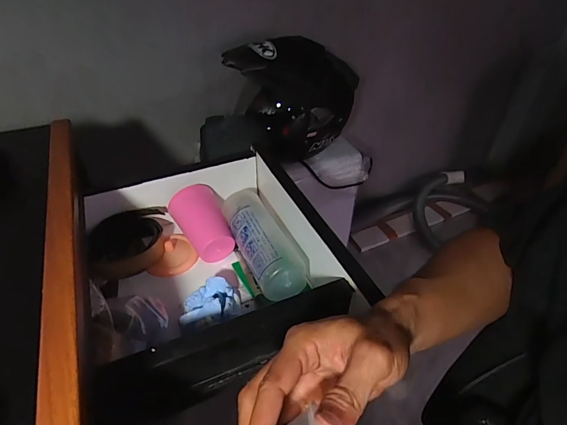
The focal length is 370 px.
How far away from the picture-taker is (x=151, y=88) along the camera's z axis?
3.241 feet

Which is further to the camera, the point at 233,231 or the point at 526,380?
the point at 233,231

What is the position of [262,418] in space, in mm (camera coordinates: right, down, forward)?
(-13, 126, 225)

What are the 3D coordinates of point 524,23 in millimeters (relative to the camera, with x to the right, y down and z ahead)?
(781, -612, 1195)

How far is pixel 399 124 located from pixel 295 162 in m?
0.55

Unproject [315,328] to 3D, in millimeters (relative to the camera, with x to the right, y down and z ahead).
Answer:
(23, 84, 266)

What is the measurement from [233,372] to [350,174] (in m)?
0.70

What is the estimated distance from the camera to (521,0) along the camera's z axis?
108.6cm

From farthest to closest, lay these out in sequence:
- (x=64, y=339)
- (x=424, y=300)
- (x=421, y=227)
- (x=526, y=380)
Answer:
(x=421, y=227)
(x=526, y=380)
(x=424, y=300)
(x=64, y=339)

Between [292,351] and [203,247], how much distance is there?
0.28 m

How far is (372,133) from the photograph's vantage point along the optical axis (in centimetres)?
127.4

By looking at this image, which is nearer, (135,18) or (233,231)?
(233,231)

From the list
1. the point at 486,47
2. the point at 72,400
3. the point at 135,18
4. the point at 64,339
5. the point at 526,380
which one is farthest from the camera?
the point at 486,47

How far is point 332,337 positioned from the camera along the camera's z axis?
26.0cm

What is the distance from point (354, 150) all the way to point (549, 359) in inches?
31.00

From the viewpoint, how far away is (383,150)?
1.39 metres

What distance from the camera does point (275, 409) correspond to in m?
0.23

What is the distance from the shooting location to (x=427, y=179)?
1586 mm

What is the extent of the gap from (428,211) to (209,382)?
1.36 m

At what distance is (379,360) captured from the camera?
236 millimetres

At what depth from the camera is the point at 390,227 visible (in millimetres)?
1470

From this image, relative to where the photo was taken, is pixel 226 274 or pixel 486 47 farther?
pixel 486 47

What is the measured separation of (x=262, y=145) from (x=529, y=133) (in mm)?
1343
